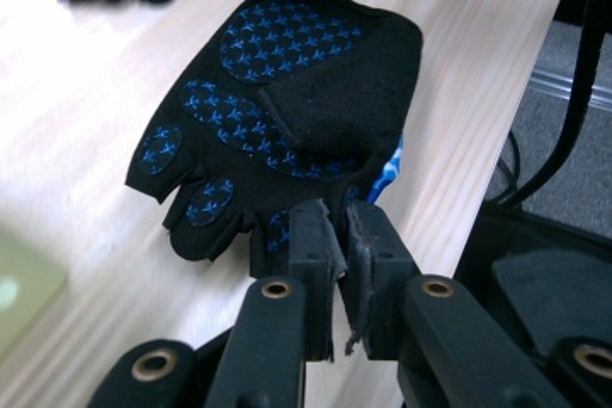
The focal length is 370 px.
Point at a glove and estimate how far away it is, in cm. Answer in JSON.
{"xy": [272, 133], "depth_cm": 10.7}
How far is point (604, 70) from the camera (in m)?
1.046
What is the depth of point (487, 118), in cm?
15.8
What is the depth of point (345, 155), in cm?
10.0
